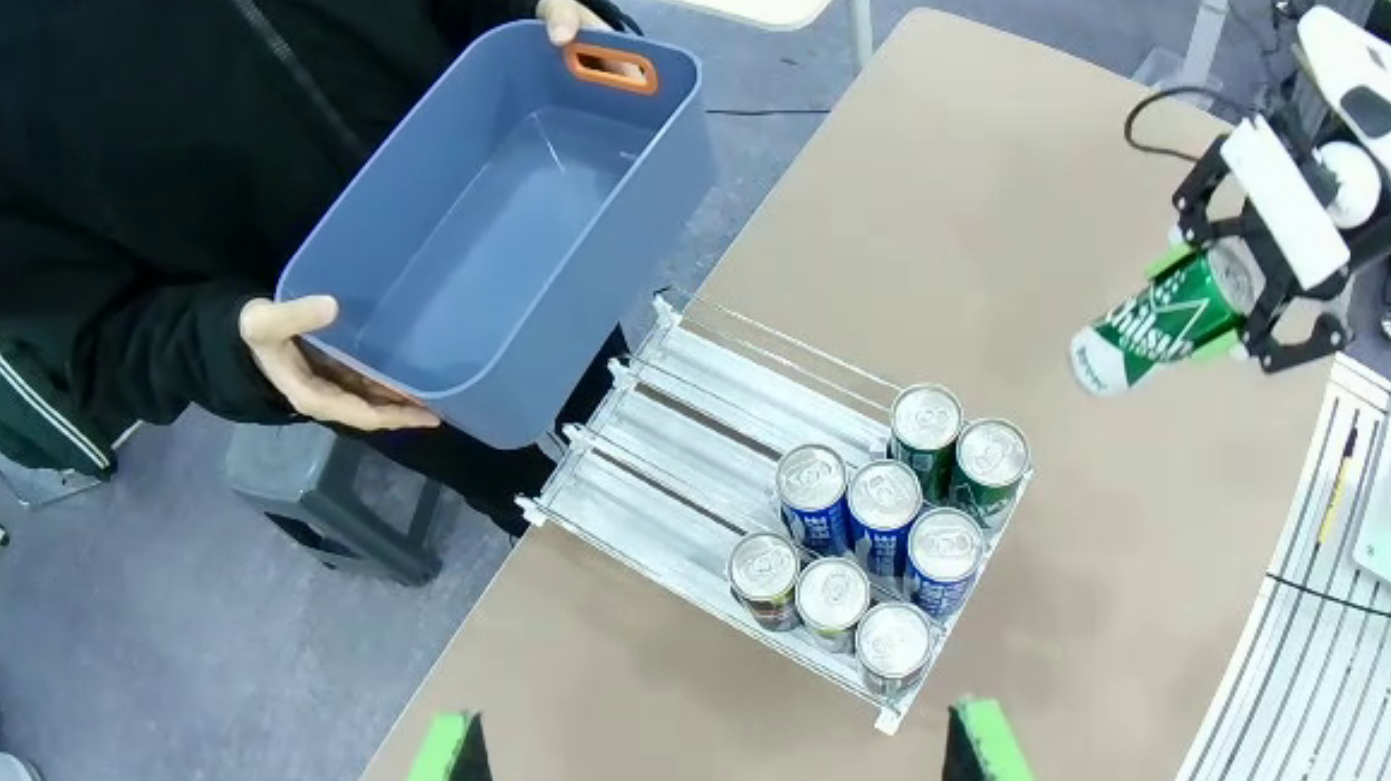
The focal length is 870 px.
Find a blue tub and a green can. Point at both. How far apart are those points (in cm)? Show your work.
Blue tub: at (510, 219), depth ≈ 62.0 cm
Green can: at (990, 448), depth ≈ 58.3 cm
Gap in the image plane ≈ 38.6 cm
Depth gap = 62.0 − 58.3 = 3.7 cm
Total distance = √(gap in the image plane² + depth gap²) = √(38.6² + 3.7²) = 38.8 cm
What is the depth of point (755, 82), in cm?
216.2
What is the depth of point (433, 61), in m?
0.64
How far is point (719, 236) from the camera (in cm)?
201.1
